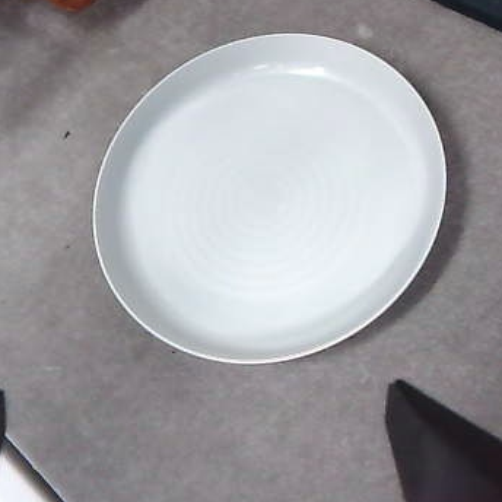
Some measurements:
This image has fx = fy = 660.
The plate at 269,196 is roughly 7.3 inches across.
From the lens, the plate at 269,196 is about 14.0 inches away.
